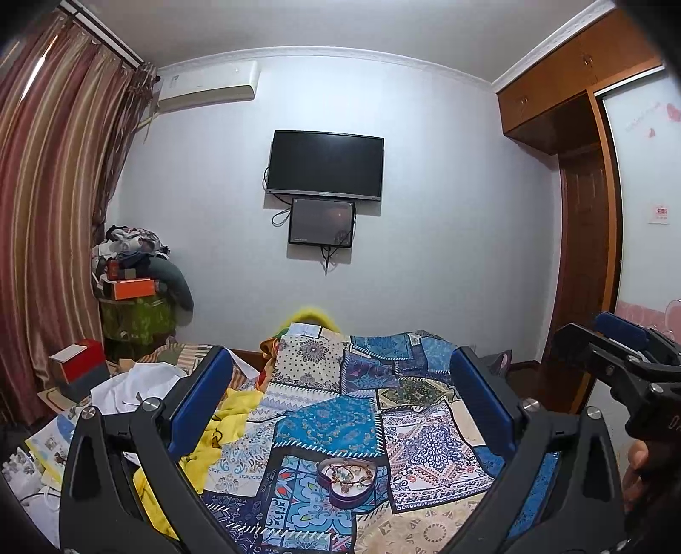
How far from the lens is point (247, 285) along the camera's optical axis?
1678 mm

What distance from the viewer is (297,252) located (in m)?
1.676

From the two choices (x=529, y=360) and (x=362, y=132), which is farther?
(x=529, y=360)

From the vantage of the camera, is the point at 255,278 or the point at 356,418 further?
the point at 255,278

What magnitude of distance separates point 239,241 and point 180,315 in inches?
28.80

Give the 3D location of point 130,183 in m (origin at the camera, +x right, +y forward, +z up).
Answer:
(-1.726, 1.519, 0.741)

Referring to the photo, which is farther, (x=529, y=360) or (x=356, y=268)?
(x=529, y=360)

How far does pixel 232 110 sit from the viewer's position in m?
1.532

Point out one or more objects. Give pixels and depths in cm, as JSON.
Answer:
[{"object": "TV", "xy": [325, 166], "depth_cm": 155.9}, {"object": "patchwork bedspread", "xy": [336, 422], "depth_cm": 50.9}, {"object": "orange box", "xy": [133, 287], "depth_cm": 115.6}, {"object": "purple heart-shaped jewelry box", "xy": [348, 480], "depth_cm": 32.4}]

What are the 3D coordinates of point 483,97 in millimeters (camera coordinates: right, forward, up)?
(1224, 1620, 1520)

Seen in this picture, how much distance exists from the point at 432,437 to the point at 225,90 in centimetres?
215.6

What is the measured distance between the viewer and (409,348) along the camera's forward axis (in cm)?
103.7

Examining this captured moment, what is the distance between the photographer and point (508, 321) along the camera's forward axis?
1837mm

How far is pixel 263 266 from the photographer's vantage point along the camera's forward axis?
1672mm

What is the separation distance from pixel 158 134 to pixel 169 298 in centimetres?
133.9

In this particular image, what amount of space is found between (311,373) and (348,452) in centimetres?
38.2

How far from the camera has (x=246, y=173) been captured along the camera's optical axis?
159.7 centimetres

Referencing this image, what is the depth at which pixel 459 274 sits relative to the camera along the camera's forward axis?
175.8cm
